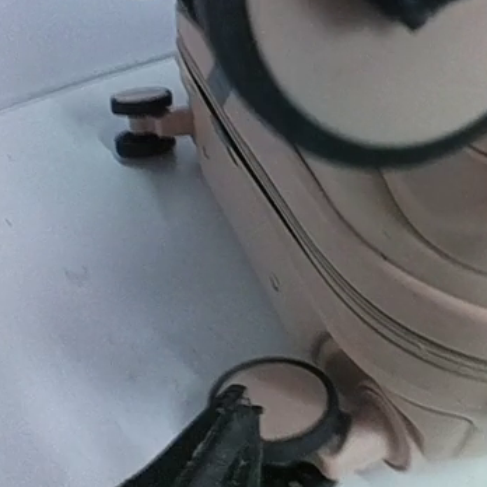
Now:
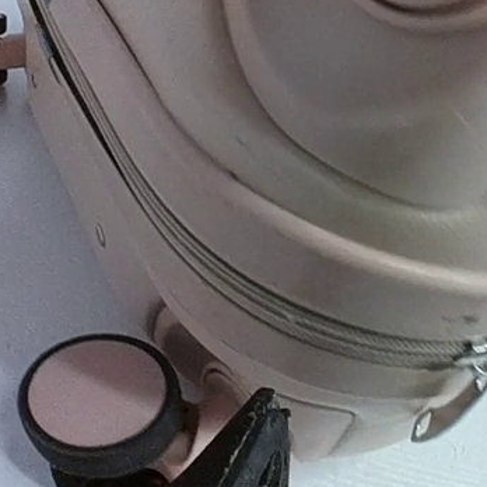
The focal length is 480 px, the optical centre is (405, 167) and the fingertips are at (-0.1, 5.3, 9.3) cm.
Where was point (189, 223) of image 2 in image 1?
[355, 284]
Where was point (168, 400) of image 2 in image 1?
[329, 410]
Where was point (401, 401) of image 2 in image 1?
out of view
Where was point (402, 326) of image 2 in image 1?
out of view
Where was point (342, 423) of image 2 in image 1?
[462, 428]
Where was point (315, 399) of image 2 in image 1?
[441, 407]
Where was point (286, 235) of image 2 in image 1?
[418, 295]
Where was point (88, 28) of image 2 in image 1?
[262, 134]
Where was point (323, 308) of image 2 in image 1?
[445, 342]
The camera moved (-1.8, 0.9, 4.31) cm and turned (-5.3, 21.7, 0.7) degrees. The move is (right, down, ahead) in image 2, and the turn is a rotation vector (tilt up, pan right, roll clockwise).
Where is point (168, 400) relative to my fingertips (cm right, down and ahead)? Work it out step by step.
Same point in image 1: (329, 410)
Lens distortion: too large to triangulate
Estimated depth ≈ 10.9 cm
Right of the camera ≈ -6.5 cm
Down from the camera ≈ 6.4 cm
From the fingertips = (right, down, depth) - fingertips = (-6.5, 6.4, 10.9) - (-0.1, 5.3, 9.3) = (-6.4, 1.1, 1.6) cm
Between the fingers? no
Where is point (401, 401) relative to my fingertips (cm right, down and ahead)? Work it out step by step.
Same point in image 1: out of view, so can't triangulate
Estimated depth ≈ 10.9 cm
Right of the camera ≈ -0.1 cm
Down from the camera ≈ 5.8 cm
From the fingertips = (right, down, depth) - fingertips = (-0.1, 5.8, 10.9) - (-0.1, 5.3, 9.3) = (0.0, 0.5, 1.6) cm
Between the fingers? maybe
